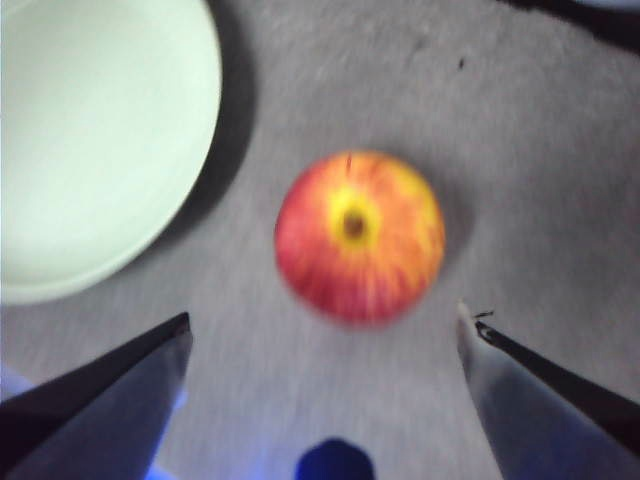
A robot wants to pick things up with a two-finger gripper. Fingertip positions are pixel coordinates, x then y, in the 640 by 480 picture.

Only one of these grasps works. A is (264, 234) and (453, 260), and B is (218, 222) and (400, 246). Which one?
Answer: A

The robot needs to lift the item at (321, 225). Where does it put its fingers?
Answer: [[267, 272], [451, 215]]

